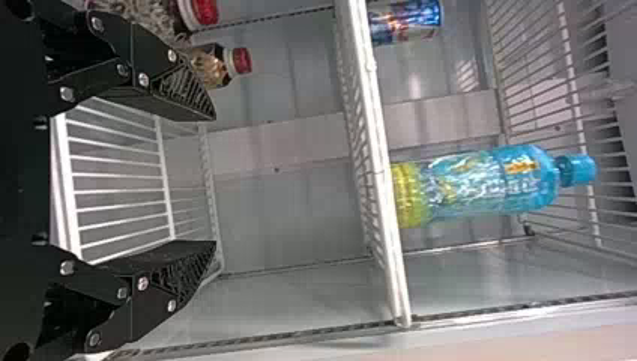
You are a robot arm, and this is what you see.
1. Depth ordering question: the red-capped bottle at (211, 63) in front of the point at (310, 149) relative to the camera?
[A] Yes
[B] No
A
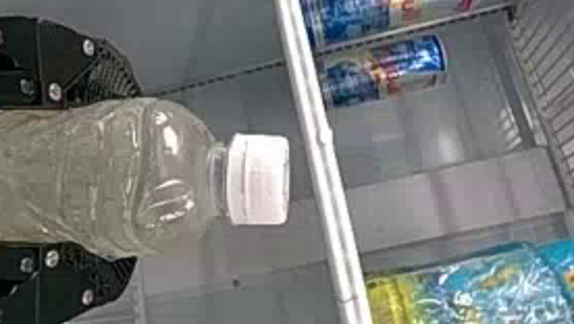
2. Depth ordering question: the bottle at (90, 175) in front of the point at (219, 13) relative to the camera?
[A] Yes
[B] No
A
